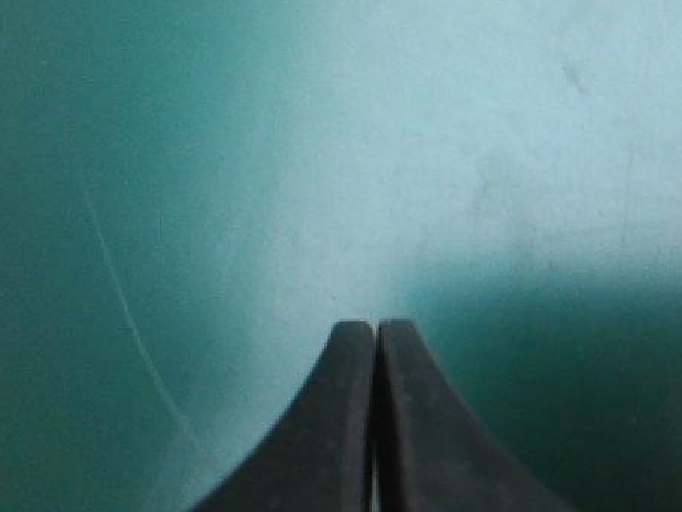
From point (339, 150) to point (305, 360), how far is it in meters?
0.08

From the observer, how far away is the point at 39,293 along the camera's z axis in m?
0.26

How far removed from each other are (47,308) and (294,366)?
8.7 cm

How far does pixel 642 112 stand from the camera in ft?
1.00

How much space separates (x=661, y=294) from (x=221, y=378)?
0.593 feet

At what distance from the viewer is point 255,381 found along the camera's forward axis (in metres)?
0.27

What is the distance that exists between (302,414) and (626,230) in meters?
0.25

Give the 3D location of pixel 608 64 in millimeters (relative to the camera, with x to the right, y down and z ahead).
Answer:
(113, -81, 302)

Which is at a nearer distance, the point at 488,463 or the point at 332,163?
the point at 488,463

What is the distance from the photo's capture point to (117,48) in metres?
0.26

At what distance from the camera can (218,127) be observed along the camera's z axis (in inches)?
10.70

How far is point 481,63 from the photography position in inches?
11.43

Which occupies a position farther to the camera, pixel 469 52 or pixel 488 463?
pixel 469 52

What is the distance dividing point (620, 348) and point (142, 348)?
0.607 ft

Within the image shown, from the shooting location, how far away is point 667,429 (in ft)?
1.00

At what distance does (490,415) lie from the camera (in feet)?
0.95

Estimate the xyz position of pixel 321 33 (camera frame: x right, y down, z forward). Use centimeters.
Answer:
(-0.8, -8.6, 27.8)

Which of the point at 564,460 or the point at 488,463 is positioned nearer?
the point at 488,463

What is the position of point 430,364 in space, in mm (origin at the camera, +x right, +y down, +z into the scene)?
(12, 15, 102)

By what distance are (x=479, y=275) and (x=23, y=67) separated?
0.18 meters

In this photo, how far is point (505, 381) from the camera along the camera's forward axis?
0.955 ft
